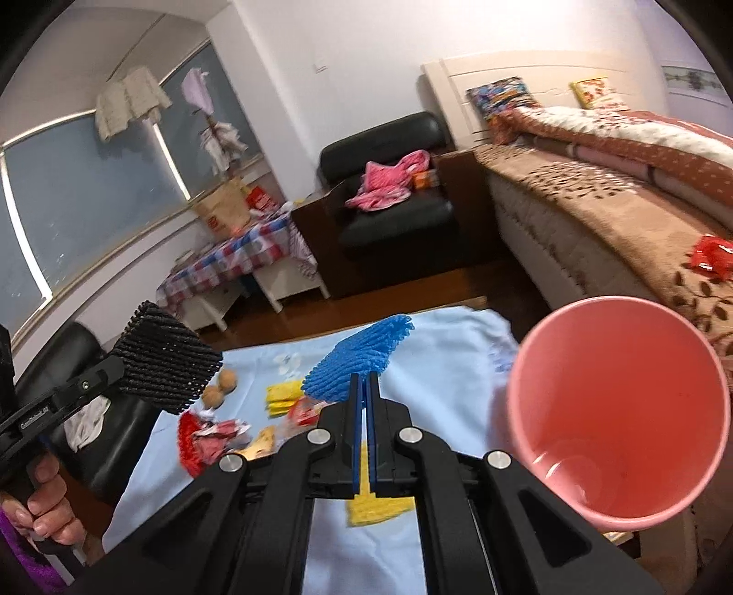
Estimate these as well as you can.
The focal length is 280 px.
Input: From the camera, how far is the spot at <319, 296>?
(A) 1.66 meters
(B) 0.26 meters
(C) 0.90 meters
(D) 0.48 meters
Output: (A)
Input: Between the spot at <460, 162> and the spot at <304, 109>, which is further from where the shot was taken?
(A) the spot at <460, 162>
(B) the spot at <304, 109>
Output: (B)
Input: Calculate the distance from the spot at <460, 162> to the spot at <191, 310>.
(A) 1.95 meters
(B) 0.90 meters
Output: (A)
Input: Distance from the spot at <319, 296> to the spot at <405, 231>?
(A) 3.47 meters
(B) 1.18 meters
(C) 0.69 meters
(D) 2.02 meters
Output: (C)
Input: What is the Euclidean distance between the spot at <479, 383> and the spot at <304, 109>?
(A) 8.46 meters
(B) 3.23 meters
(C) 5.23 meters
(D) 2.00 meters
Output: (D)
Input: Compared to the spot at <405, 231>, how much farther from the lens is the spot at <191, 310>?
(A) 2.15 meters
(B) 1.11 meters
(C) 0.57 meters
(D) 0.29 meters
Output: (C)
